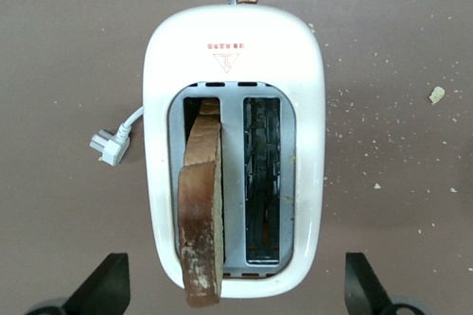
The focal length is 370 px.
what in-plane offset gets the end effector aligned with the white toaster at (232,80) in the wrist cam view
left by 0.009 m / up by 0.082 m
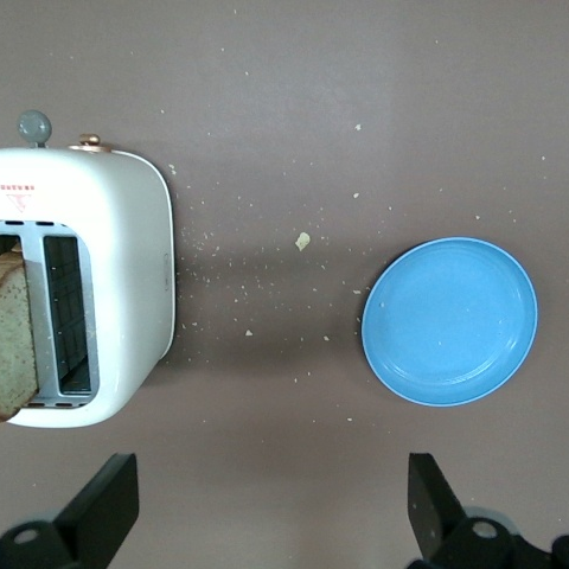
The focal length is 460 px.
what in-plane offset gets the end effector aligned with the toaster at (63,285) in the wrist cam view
left by 0.186 m / up by 0.047 m
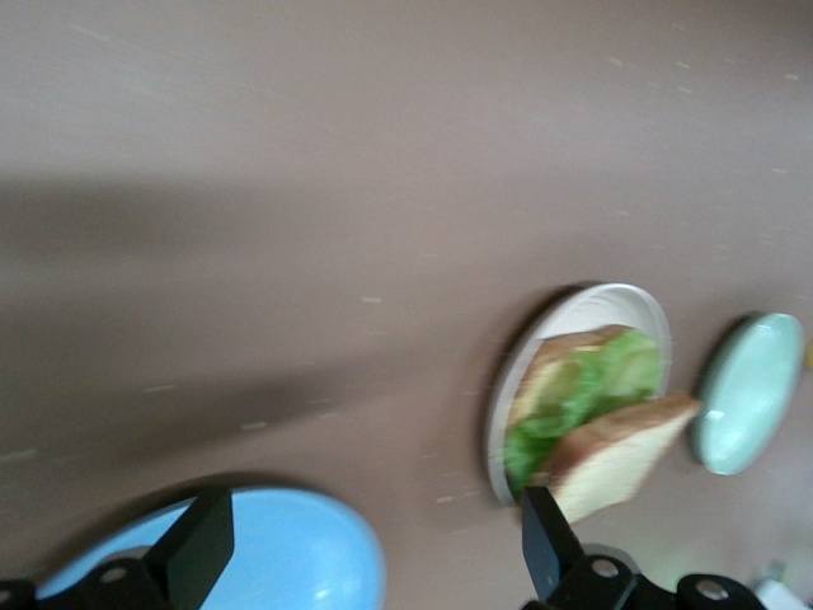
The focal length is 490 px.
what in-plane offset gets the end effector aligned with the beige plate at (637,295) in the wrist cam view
right by 0.191 m / up by 0.054 m
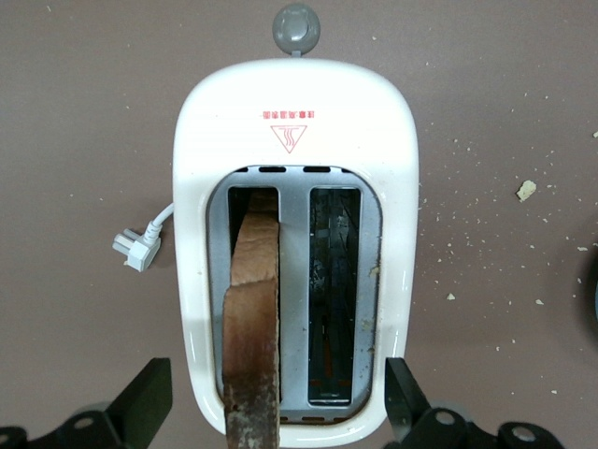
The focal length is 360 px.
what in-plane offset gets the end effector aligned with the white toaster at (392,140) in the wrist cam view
right by 0.054 m / up by 0.103 m
